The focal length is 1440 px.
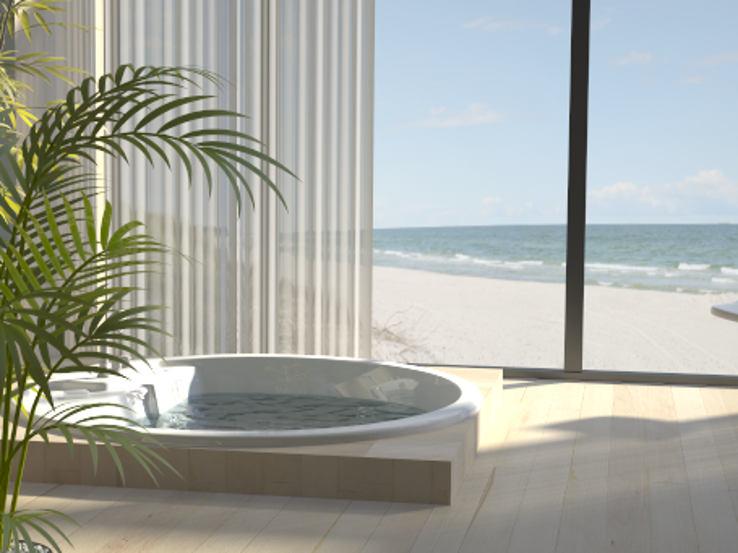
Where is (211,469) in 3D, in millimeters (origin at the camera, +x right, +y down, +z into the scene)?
(-451, 554, 4127)

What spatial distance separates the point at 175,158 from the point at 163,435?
7.56 feet

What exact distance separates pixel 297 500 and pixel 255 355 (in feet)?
5.51

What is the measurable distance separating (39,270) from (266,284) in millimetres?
3475

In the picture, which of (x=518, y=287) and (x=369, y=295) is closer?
(x=369, y=295)

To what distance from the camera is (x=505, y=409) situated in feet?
17.9

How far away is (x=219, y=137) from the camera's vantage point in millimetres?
6145

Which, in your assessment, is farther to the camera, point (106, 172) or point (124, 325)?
point (106, 172)

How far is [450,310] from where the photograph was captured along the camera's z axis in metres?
16.4

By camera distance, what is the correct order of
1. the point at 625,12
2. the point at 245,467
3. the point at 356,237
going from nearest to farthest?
the point at 245,467 < the point at 356,237 < the point at 625,12

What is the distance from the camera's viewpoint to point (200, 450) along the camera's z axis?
413cm

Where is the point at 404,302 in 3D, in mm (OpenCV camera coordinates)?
(406, 294, 16320)

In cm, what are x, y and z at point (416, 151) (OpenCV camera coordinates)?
(53, -141, 1618)

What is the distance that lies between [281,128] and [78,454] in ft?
7.47

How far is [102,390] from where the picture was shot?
5040mm

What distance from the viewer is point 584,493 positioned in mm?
4157

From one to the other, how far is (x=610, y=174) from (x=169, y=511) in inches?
502

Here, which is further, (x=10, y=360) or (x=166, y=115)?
(x=166, y=115)

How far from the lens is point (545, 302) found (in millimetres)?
16327

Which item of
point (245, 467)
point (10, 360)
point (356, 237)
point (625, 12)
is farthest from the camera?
point (625, 12)

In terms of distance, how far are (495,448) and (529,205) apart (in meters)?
11.6

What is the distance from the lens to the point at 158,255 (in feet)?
20.7

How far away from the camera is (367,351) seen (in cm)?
615
